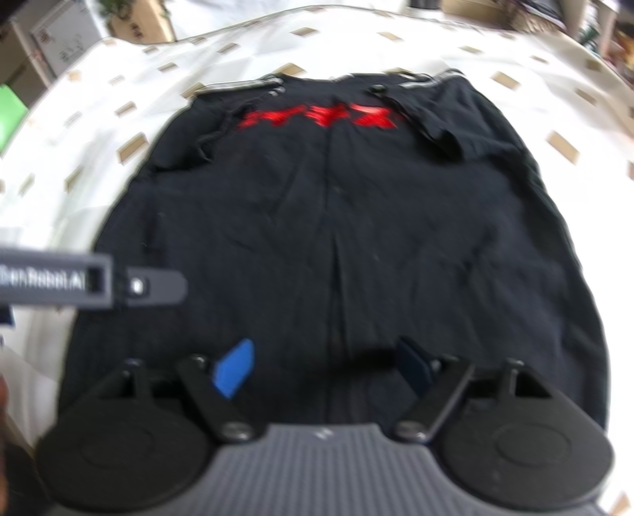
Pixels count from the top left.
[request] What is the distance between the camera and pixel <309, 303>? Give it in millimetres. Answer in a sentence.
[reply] From the lens, pixel <309, 303> is about 180 millimetres away.
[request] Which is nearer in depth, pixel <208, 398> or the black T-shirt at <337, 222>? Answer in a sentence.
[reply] Between the black T-shirt at <337, 222> and pixel <208, 398>, the nearer to the camera turns out to be pixel <208, 398>.
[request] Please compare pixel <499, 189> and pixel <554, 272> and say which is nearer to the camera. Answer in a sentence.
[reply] Between pixel <554, 272> and pixel <499, 189>, the nearer to the camera turns out to be pixel <554, 272>.
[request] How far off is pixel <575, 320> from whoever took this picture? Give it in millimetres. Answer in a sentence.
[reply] In this image, the depth of pixel <575, 320> is roughly 149 millimetres.
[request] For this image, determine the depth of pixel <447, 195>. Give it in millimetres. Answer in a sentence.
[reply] The camera is separated from pixel <447, 195> by 201 millimetres.
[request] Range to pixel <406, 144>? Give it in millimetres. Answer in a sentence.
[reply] The depth at pixel <406, 144> is 226 millimetres.
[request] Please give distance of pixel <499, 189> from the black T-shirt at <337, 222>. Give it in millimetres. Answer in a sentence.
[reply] Pixel <499, 189> and the black T-shirt at <337, 222> sit about 135 millimetres from each other.
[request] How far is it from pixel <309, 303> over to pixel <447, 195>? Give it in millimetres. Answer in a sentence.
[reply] As the crow flies, pixel <309, 303> to pixel <447, 195> is 128 millimetres.
